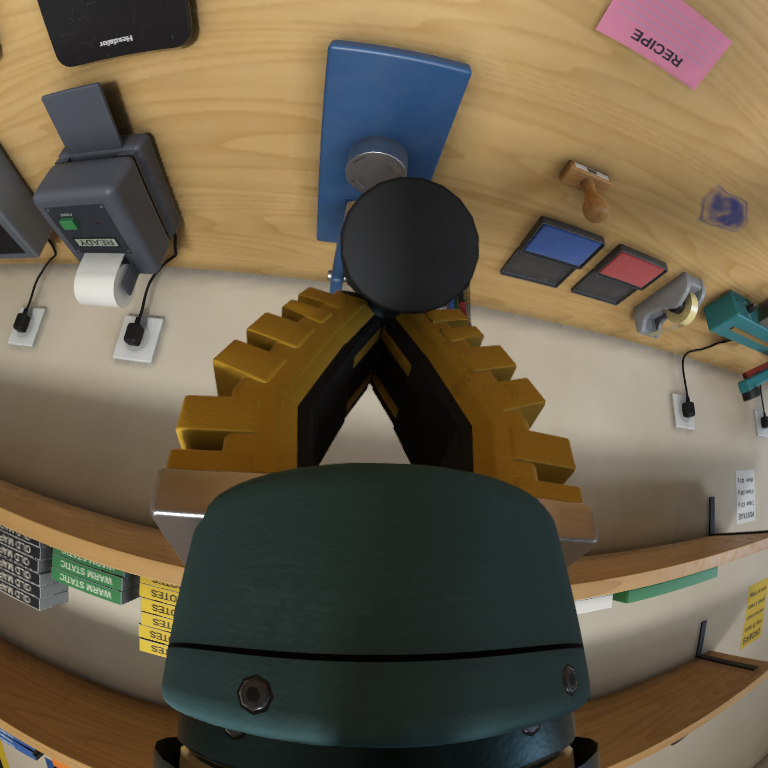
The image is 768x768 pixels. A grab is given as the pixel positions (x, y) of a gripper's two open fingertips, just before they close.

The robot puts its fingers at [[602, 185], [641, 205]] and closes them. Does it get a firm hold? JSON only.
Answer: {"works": false, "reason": "slips"}

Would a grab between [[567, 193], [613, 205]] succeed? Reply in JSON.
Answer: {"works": true}

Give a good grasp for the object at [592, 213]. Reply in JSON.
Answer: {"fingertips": [[565, 209], [619, 188]]}

